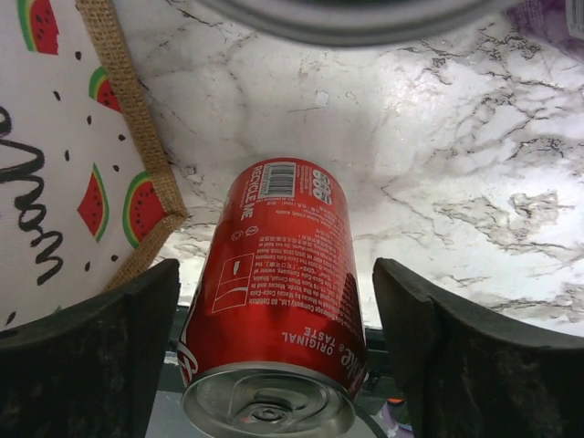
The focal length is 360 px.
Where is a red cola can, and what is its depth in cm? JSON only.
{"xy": [272, 351], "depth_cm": 10.1}
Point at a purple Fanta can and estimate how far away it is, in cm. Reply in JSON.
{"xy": [554, 22], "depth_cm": 14.3}
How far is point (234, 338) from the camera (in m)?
0.106
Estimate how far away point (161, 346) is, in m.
0.126
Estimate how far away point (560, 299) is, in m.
0.242
